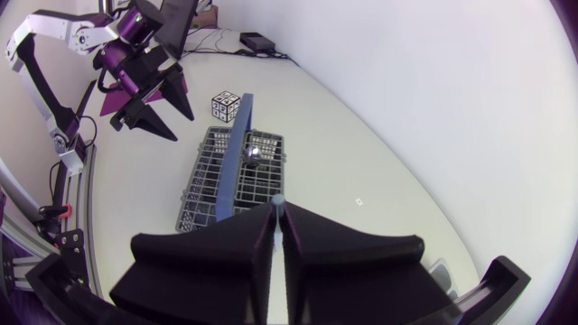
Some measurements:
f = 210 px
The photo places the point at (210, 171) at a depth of 31.6 cm.
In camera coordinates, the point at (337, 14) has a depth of 65.5 cm.
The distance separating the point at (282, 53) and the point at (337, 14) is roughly 39.7 cm.
